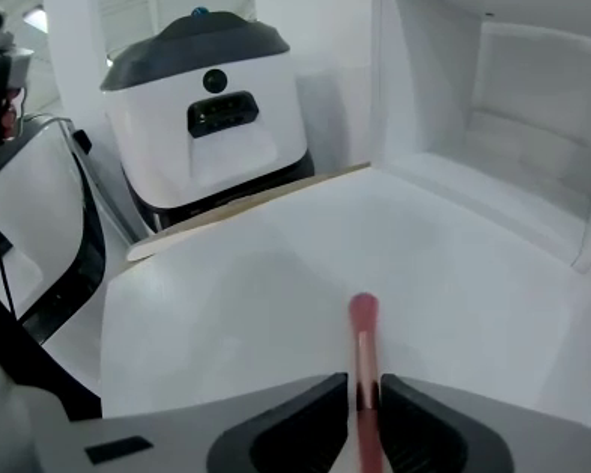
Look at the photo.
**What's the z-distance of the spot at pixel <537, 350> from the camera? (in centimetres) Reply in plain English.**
Relative to the camera, the spot at pixel <537, 350> sits at a depth of 7cm.

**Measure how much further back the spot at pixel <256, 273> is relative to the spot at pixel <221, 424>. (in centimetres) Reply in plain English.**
Compared with the spot at pixel <221, 424>, the spot at pixel <256, 273> is farther from the lens by 8cm.

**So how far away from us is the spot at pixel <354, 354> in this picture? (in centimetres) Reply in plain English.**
From the viewpoint of this photo, the spot at pixel <354, 354> is 11cm away.

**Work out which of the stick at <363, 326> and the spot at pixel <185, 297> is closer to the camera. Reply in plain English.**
Comparing the stick at <363, 326> with the spot at pixel <185, 297>, the nearer to the camera is the stick at <363, 326>.

